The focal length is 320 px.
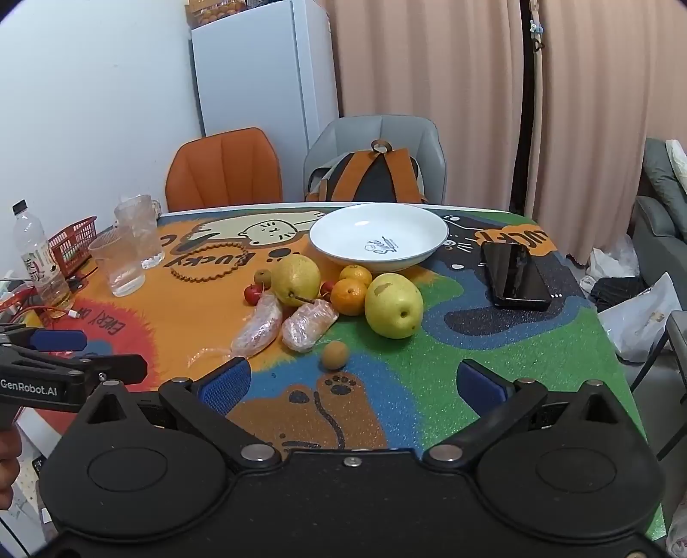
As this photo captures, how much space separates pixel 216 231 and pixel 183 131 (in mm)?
868

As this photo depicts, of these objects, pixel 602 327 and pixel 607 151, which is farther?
pixel 607 151

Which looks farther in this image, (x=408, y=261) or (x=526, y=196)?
(x=526, y=196)

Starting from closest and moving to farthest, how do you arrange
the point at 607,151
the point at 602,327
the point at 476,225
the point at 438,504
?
the point at 438,504 → the point at 602,327 → the point at 476,225 → the point at 607,151

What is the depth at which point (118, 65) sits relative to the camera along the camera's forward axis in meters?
0.691

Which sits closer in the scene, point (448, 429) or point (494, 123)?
point (448, 429)

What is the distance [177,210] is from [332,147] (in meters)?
0.669

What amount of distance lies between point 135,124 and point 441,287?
1176 mm

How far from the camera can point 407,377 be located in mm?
289

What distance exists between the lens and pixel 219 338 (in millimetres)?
350

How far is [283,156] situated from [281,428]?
121.2cm

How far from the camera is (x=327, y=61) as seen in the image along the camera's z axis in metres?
1.268

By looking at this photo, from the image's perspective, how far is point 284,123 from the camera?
46.24 inches

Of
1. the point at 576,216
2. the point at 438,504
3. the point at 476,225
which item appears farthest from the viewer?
the point at 576,216

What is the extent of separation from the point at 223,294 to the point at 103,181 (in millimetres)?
810

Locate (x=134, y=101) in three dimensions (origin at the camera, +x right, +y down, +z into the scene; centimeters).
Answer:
(-79.9, -66.9, 82.9)

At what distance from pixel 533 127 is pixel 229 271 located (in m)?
1.647

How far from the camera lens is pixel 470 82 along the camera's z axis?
1304 mm

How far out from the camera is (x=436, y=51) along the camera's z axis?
1.250 metres

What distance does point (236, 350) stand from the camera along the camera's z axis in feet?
1.046

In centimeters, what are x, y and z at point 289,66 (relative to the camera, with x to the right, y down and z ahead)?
(-25.0, -85.7, 103.8)

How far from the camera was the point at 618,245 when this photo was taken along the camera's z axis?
1.499 meters

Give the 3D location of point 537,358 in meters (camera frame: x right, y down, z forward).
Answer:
(0.192, 0.077, 0.286)
